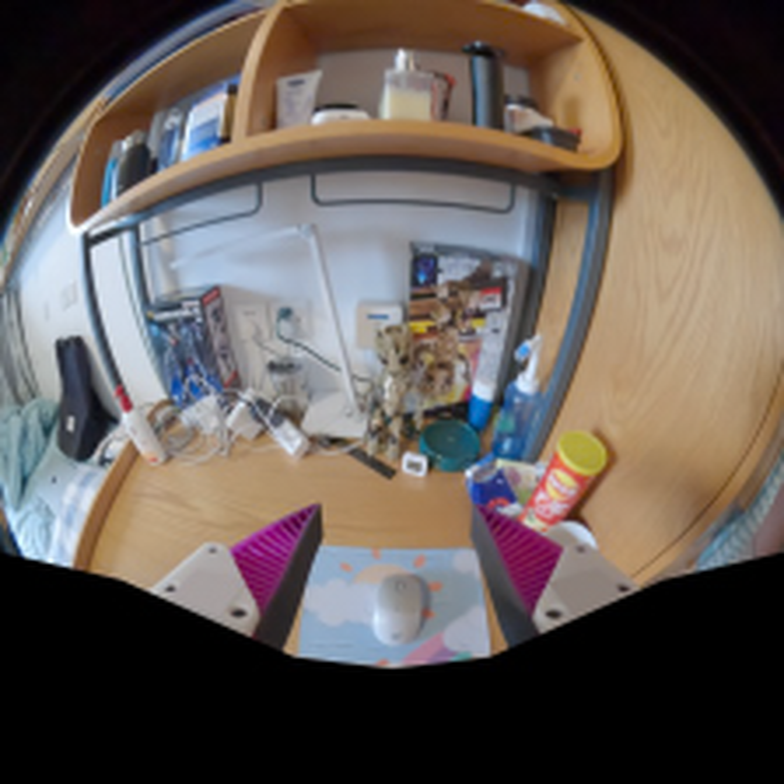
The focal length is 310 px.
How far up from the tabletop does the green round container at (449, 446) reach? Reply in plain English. I'd say 37 mm.
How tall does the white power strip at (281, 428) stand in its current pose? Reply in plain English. It's 99 mm tall.
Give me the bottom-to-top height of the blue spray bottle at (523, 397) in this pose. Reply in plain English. It stands 250 mm high.
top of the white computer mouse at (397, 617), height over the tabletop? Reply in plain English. Its top is 48 mm up.
